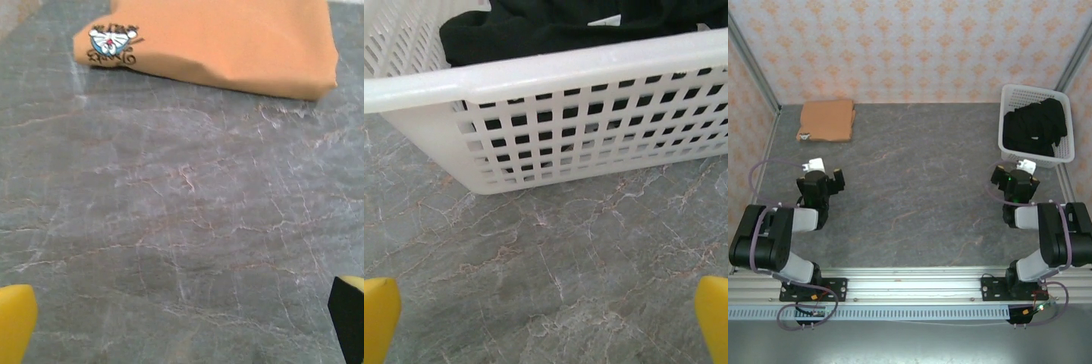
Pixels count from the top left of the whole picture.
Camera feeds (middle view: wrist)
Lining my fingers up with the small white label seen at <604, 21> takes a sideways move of 3.8 cm to the right.
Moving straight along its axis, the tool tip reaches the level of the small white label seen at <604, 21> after 15.4 cm.
